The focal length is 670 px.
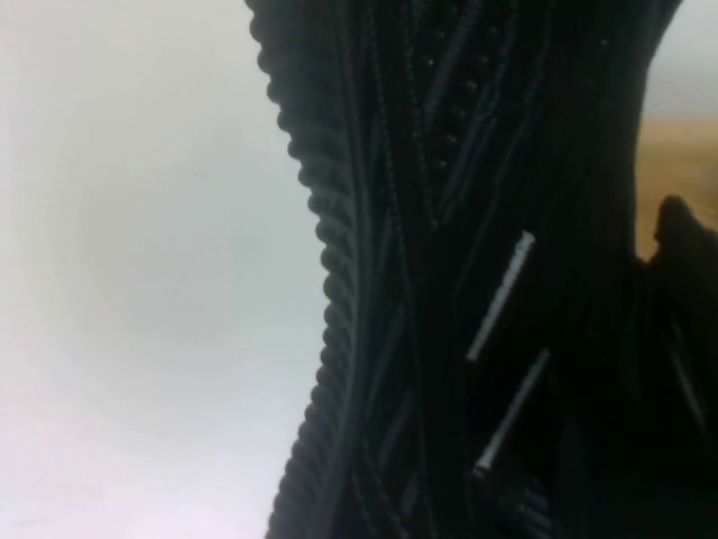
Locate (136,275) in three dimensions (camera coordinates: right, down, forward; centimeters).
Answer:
(-11.1, -0.1, 35.4)

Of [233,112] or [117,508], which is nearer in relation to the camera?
[117,508]

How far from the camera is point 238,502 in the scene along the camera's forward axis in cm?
34.1

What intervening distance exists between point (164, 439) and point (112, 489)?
3.2 centimetres

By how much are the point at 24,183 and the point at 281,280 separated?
0.462 feet

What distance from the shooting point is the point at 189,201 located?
0.372m

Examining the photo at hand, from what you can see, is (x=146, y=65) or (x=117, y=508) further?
(x=146, y=65)

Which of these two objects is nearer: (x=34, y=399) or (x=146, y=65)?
(x=34, y=399)

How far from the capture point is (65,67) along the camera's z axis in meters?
0.373

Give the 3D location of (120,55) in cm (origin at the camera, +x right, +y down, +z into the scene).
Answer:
(-12.9, -12.5, 38.3)

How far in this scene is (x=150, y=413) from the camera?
1.109ft

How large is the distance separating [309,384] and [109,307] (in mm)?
111

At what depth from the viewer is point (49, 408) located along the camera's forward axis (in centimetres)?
32.5

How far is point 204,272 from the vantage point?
1.195 feet

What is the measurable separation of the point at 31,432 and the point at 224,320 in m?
0.105

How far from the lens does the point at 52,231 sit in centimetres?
34.8

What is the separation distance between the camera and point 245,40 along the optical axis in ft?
1.338

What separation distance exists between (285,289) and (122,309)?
0.086 meters

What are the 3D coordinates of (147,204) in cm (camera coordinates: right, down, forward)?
(-10.9, -3.9, 36.5)

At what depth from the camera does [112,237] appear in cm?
35.6

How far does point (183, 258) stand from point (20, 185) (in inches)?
3.49
